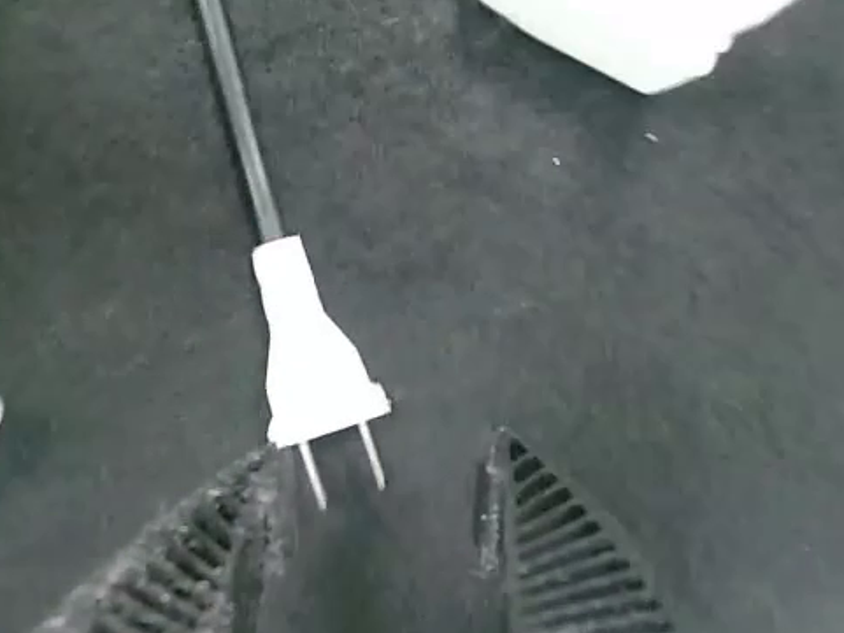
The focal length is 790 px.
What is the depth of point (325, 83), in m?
0.167
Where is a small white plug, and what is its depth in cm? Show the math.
Position in the image: (321, 391)
Opposite edges: (269, 395), (355, 348)
Size in the image = √((355 - 269)² + (395 - 348)²) = 98 px
Real size ≈ 2.1 cm
Depth = focal length · real size / size in the image = 790 · 2.1 / 98 = 16.9 cm
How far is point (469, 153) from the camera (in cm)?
17.4
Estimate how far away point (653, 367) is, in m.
0.188
